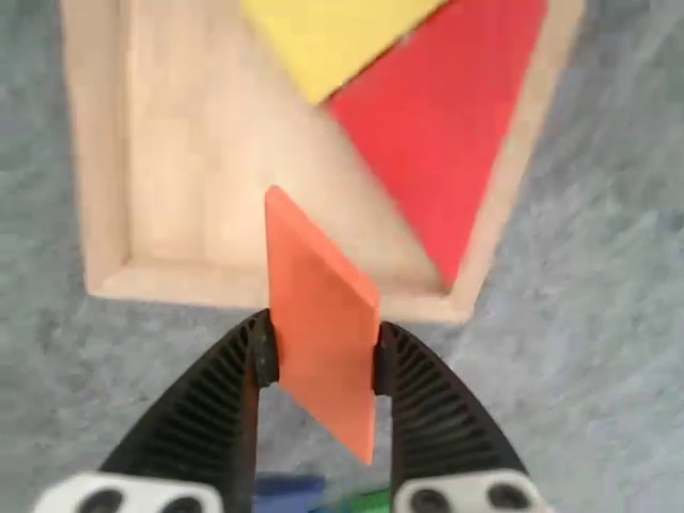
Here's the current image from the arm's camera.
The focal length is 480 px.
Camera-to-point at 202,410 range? 9 cm
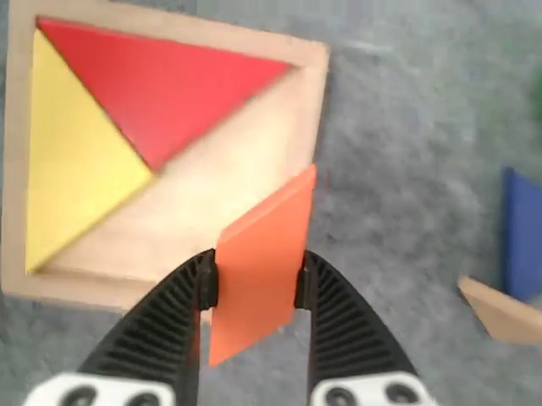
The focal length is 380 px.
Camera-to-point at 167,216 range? 17 cm
